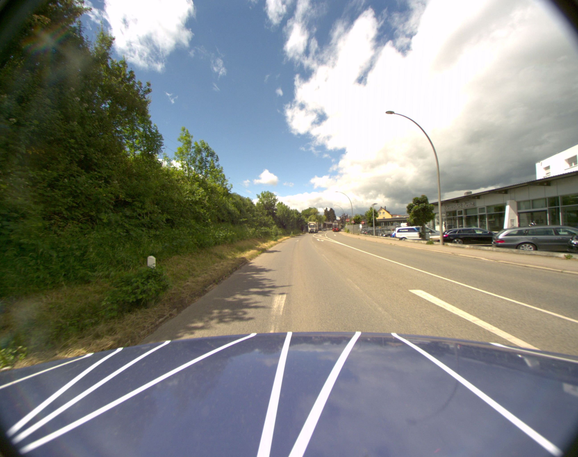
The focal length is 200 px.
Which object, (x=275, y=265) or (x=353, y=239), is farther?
(x=353, y=239)

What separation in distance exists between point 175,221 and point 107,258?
4426 millimetres

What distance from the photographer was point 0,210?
3.51 m

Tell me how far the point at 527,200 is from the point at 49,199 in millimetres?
33264

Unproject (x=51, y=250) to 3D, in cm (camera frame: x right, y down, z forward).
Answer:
(-510, 43, 434)

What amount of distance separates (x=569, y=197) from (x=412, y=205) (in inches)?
465

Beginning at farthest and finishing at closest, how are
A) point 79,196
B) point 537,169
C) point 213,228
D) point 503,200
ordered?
point 537,169 → point 503,200 → point 213,228 → point 79,196

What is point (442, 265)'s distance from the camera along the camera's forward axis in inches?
331

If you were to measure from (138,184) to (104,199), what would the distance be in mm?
3288

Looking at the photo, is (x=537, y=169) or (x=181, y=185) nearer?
(x=181, y=185)

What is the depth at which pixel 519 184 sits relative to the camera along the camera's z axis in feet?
63.3

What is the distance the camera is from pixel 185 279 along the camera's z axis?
20.4 ft

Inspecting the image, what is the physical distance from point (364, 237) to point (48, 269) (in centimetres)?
3117

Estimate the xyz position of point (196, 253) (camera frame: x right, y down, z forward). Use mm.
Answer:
(-4187, 1025, 9082)

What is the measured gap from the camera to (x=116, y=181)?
23.3ft

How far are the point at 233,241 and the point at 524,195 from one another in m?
28.3

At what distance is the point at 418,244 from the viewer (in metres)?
16.7

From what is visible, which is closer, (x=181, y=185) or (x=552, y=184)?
(x=181, y=185)

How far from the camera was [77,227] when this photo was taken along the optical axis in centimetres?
542

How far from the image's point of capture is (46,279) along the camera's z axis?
3677 mm

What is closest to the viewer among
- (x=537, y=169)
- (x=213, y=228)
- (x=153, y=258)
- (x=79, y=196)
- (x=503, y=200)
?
(x=79, y=196)

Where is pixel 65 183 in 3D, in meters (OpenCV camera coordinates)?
(-5.80, -1.20, 5.24)

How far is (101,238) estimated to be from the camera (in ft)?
17.3
